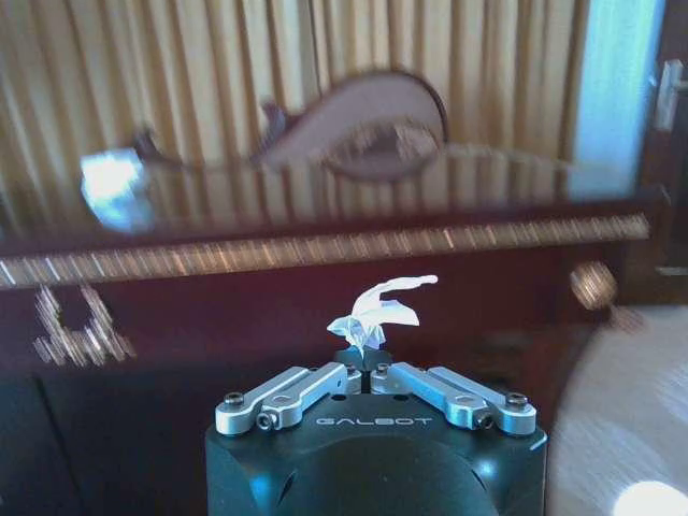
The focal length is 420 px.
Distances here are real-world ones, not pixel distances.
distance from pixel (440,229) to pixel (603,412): 120 cm
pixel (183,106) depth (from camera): 234 cm
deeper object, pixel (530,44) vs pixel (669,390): Pixel (530,44)
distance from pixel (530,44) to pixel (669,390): 196 cm
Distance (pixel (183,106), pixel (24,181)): 100 cm
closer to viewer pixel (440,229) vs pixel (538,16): Pixel (440,229)
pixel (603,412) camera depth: 126 cm
